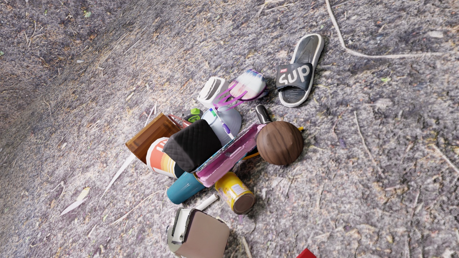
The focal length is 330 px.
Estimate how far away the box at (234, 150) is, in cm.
88.6
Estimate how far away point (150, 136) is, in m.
1.112
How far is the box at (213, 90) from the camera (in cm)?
114.0
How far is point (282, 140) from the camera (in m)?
0.817
